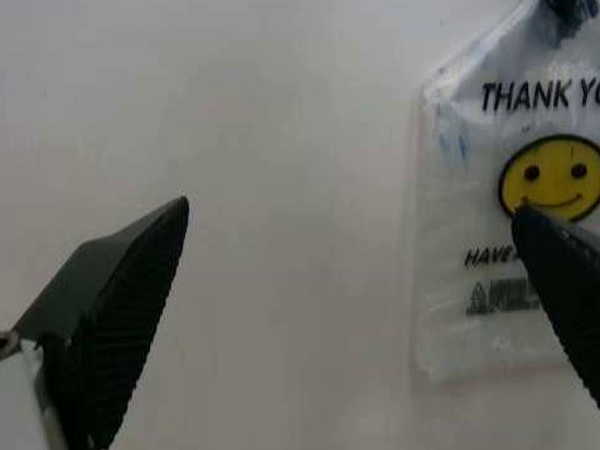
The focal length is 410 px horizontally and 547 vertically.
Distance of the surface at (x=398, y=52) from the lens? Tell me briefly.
Looks like 0.467 m.
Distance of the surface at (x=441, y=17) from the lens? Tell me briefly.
Looks like 0.455 m.
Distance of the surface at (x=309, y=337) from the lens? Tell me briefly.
Looks like 0.553 m.
